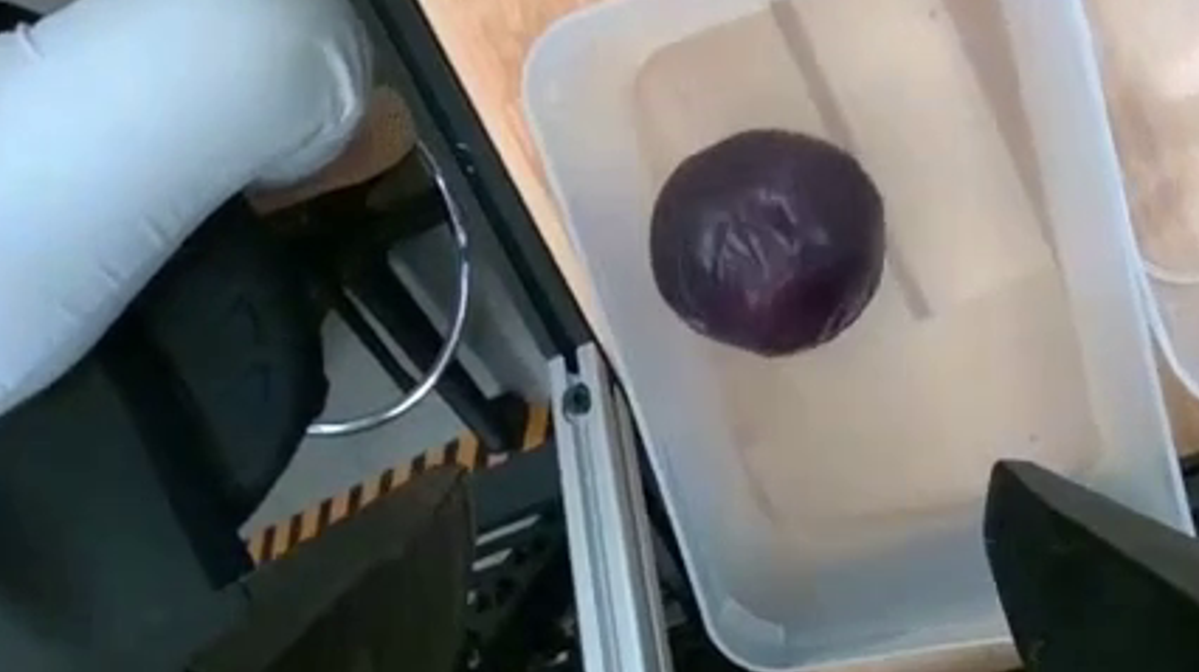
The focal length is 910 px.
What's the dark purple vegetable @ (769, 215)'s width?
6.5 cm
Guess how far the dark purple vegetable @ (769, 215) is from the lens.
23.9 cm
